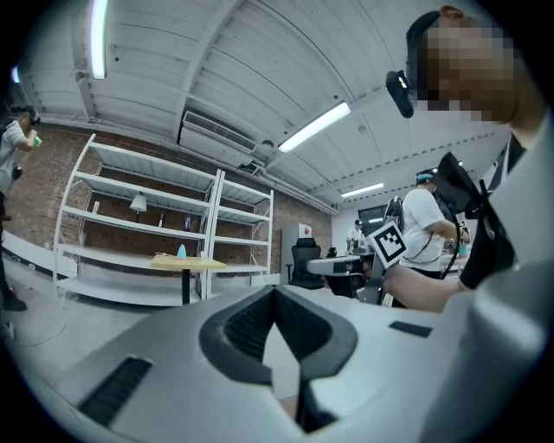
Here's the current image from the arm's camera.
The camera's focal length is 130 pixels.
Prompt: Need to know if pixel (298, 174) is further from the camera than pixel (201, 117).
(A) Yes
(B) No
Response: (A)

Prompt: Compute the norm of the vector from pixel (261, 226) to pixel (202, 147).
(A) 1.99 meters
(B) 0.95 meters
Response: (A)

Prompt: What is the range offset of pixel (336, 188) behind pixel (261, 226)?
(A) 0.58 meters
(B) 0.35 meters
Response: (A)

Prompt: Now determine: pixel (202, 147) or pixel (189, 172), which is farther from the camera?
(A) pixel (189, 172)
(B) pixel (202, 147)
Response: (B)

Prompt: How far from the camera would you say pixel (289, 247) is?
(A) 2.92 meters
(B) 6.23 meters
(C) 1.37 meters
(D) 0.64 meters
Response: (A)

